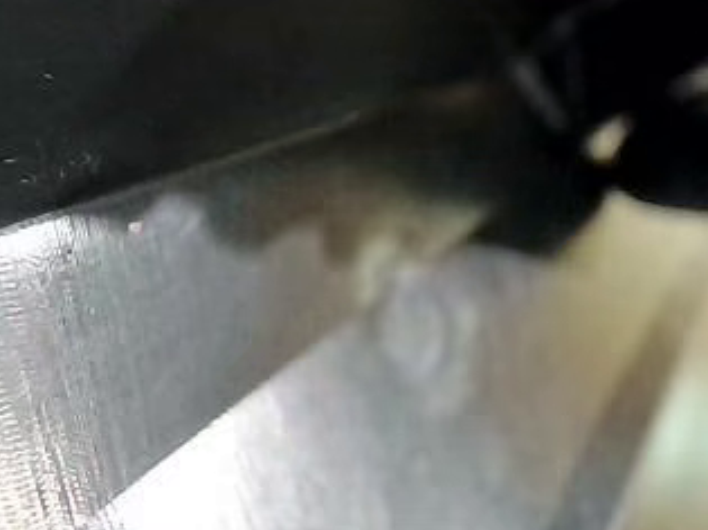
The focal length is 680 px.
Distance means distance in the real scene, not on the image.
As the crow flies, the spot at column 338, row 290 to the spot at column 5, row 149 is 4.1 centimetres.
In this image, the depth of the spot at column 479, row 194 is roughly 11.0 centimetres.
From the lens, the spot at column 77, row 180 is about 6.9 centimetres away.
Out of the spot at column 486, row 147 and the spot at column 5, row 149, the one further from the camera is the spot at column 486, row 147.
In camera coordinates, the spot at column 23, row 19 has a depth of 5.1 centimetres.
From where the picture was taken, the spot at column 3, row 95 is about 5.5 centimetres away.
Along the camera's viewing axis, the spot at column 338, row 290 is 8.6 centimetres out.
